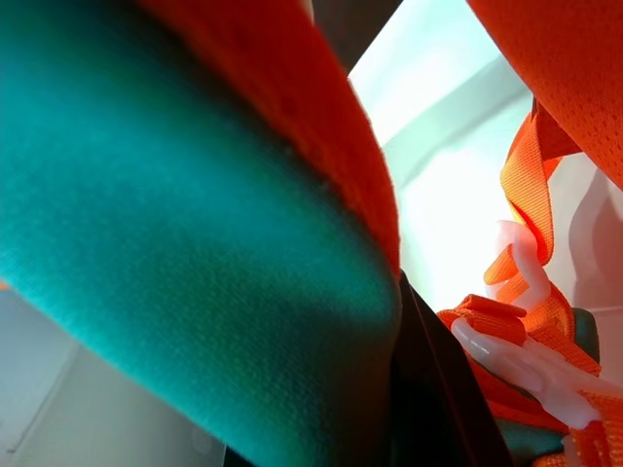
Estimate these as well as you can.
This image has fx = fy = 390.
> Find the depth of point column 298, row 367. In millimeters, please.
55
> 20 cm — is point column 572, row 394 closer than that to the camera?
yes
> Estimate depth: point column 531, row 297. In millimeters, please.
131
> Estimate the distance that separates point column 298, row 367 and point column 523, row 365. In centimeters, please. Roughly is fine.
7
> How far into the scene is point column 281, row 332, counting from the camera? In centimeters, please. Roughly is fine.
6
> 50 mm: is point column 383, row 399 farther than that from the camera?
yes
